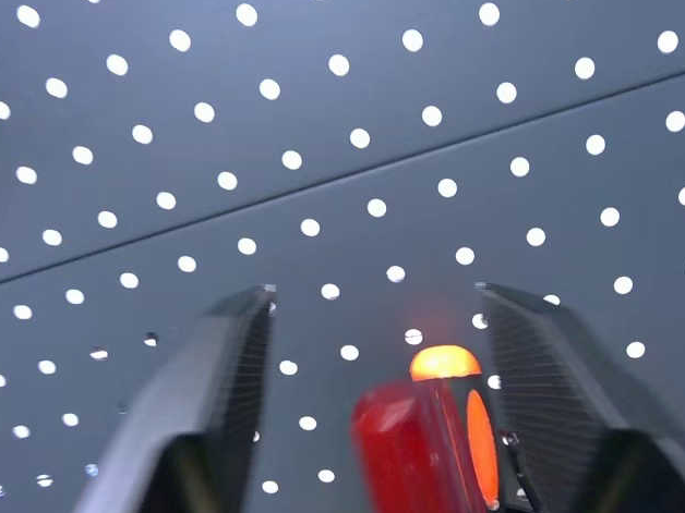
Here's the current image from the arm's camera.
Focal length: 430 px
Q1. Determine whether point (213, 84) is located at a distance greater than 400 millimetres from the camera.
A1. No.

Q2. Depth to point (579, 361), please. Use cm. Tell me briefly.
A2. In this image, the depth of point (579, 361) is roughly 6.7 centimetres.

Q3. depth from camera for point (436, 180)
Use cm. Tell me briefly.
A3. Seen from the camera, point (436, 180) lies at a depth of 17.7 centimetres.

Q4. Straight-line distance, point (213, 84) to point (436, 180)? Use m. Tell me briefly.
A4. Going straight from point (213, 84) to point (436, 180) covers 0.100 metres.

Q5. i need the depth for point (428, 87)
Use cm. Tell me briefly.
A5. From the viewpoint of this photo, point (428, 87) is 17.2 centimetres away.

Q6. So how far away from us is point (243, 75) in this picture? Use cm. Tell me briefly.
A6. Point (243, 75) has a depth from the camera of 17.5 centimetres.

